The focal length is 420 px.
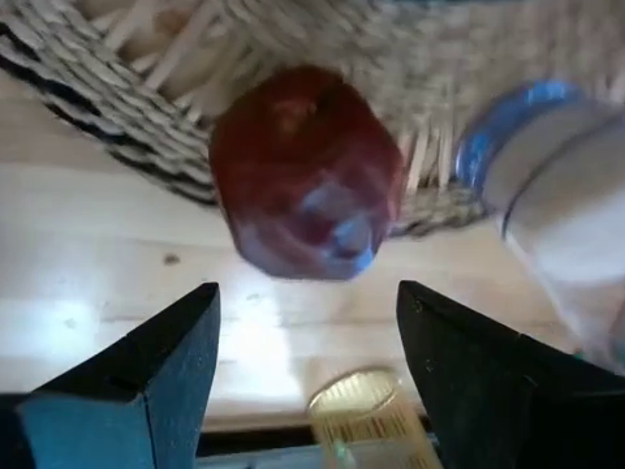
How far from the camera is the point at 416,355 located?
97 mm

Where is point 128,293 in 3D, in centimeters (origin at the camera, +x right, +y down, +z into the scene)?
(-9.3, 3.0, 20.7)

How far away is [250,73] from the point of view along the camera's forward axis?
0.149 meters

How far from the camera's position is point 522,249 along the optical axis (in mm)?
171

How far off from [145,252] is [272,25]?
0.375 feet

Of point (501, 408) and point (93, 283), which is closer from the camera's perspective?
point (501, 408)

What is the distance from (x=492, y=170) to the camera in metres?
0.179

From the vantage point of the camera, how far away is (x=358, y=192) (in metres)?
0.123

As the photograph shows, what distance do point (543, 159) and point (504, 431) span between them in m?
0.121

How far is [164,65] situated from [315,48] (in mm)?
53

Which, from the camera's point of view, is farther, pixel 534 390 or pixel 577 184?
pixel 577 184

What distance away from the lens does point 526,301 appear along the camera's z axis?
356mm

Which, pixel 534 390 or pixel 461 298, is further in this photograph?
pixel 461 298

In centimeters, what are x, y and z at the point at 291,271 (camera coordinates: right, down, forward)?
(-0.7, 1.2, 13.5)

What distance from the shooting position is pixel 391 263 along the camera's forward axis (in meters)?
0.260

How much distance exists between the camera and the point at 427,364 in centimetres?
9.3

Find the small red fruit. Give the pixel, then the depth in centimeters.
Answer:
[307,175], 11.8 centimeters

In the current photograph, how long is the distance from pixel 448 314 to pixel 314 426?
0.277 m
